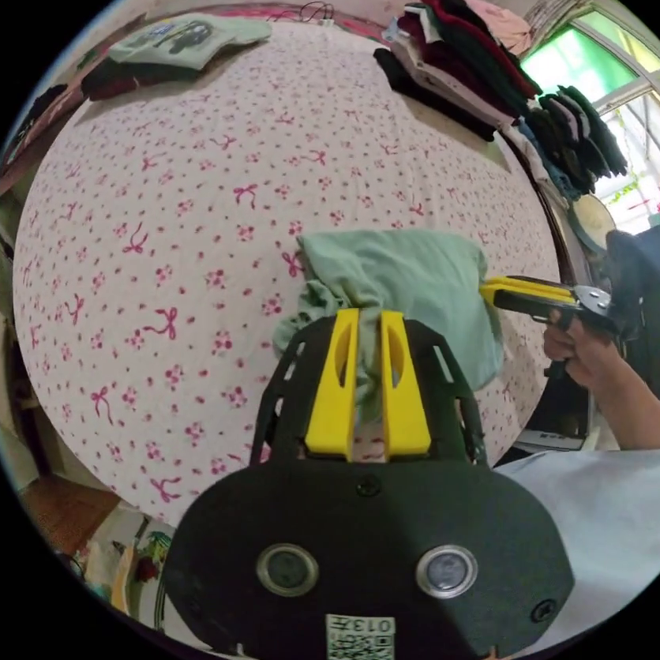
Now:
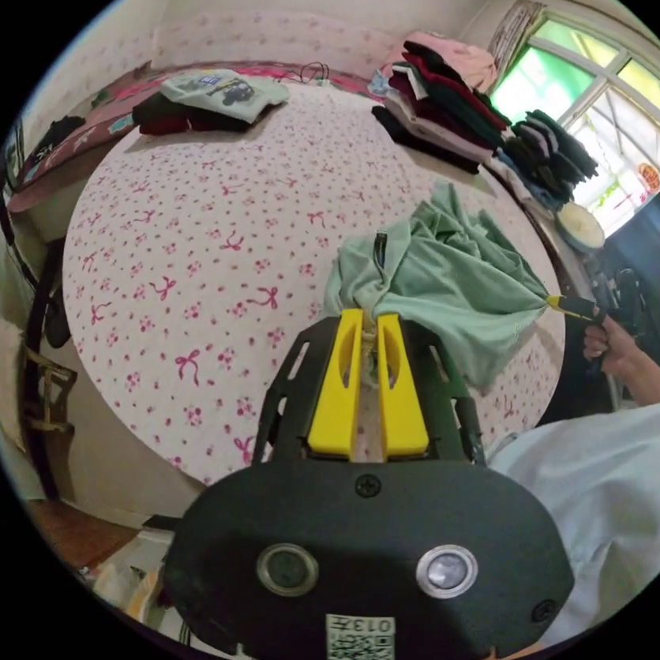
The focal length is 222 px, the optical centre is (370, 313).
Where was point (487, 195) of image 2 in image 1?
[499, 168]
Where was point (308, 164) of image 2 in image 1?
[259, 114]
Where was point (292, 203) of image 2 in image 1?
[220, 172]
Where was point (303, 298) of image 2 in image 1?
[209, 320]
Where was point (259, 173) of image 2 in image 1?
[191, 132]
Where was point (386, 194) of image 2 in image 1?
[360, 155]
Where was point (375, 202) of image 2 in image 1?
[340, 166]
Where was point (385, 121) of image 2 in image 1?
[386, 65]
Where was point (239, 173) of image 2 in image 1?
[169, 135]
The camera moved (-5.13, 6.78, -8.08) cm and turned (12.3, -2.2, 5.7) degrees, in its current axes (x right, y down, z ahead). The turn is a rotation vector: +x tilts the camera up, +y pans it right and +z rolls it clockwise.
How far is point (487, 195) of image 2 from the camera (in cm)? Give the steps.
Same point in image 1: (499, 168)
Lens distortion: too large to triangulate
Estimated depth ≈ 63.5 cm
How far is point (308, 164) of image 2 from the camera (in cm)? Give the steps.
Same point in image 1: (259, 114)
Lens distortion: too large to triangulate
Estimated depth ≈ 34.5 cm
